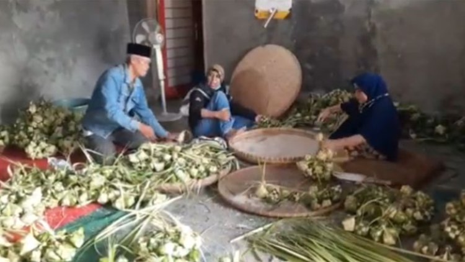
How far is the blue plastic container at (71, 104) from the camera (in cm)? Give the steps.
Edges: (53, 103), (88, 104)
Actual span ~ 31.1 cm
Span in the image = sqrt((88 - 53)**2 + (104 - 103)**2) = 35 px
Focal length ~ 550 px
Distance = focal length * actual span / span in the image = 550 * 31.1 / 35 = 488.7 cm
